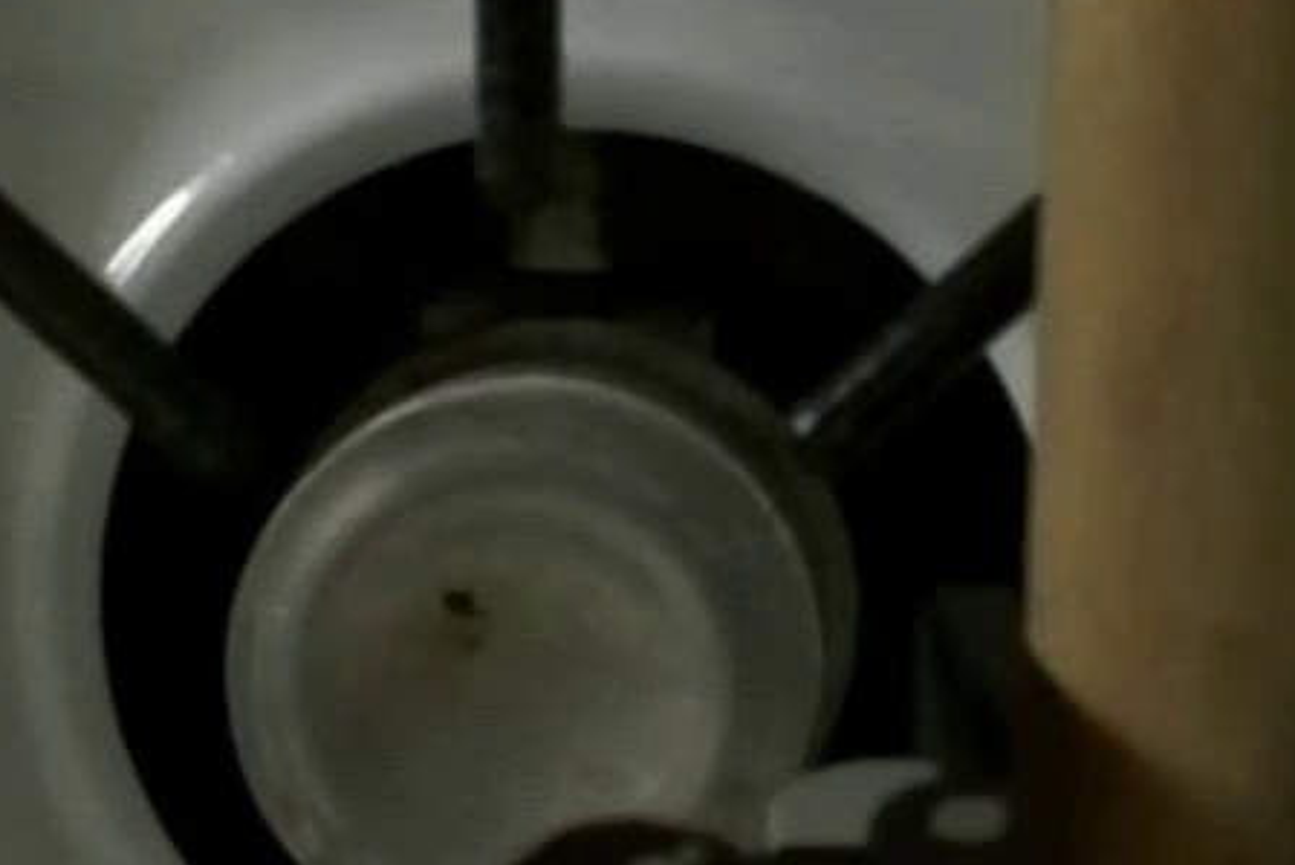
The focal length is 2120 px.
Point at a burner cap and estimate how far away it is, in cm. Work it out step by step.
Pixel: (539, 635)
Edge pixels: (228, 697), (840, 526)
Apparent size = √((840 − 228)² + (697 − 526)²) = 635 px
Real size ≈ 6.5 cm
Distance from the camera = focal length × real size / apparent size = 2120 × 6.5 / 635 = 21.7 cm
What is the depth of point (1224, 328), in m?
0.150
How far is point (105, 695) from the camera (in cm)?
22.7
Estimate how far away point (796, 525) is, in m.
0.219
